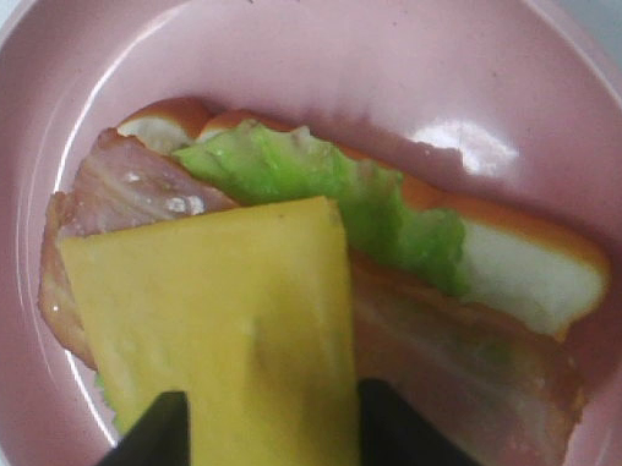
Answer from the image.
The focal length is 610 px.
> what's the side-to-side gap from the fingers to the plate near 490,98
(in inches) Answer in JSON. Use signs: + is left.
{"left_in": -2.0}
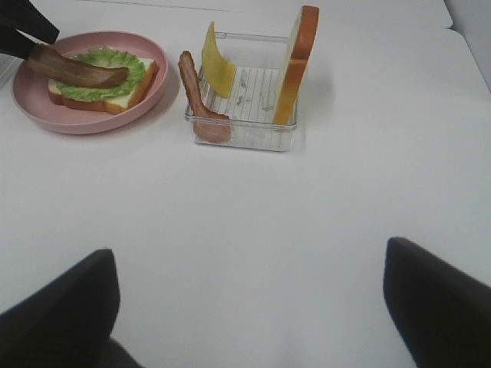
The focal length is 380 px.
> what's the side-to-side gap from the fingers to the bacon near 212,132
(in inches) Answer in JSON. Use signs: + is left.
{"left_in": 1.3}
